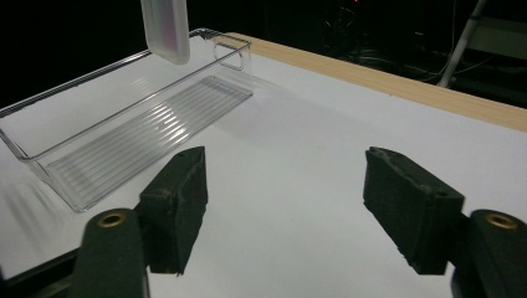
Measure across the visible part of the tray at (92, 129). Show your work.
Actual size ≈ 25.1 cm
Edges: (27, 166), (251, 75)
Size in the image = √((251 − 27)² + (166 − 75)²) = 242 px
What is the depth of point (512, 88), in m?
1.424
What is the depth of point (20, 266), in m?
0.211
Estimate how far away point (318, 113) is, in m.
0.336
